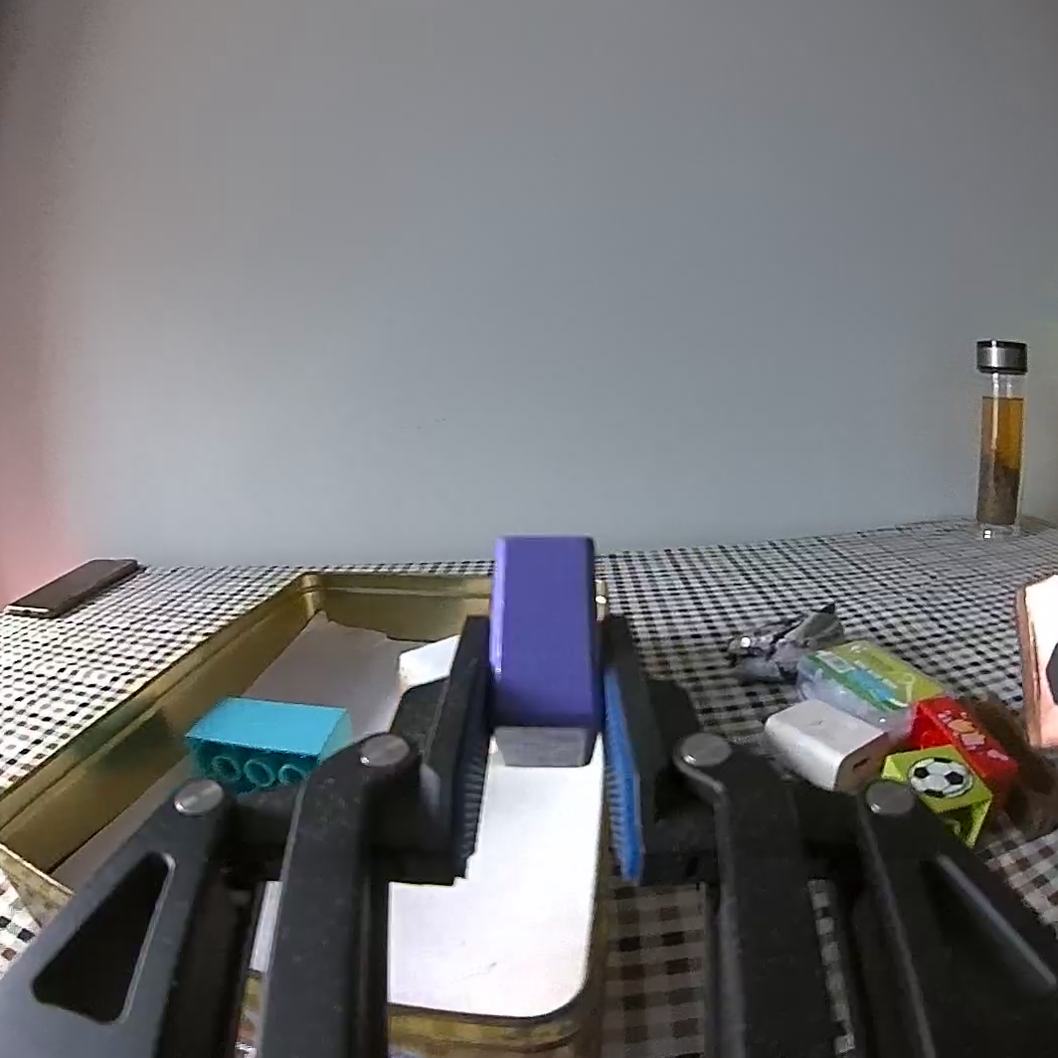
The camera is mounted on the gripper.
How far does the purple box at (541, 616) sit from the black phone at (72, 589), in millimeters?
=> 572 millimeters
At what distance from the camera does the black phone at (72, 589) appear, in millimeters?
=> 447 millimeters
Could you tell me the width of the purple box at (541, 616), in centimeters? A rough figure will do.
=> 2 centimeters
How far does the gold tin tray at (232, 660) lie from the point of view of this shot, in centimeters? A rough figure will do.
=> 28 centimeters
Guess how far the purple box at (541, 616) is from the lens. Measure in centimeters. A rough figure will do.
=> 11 centimeters
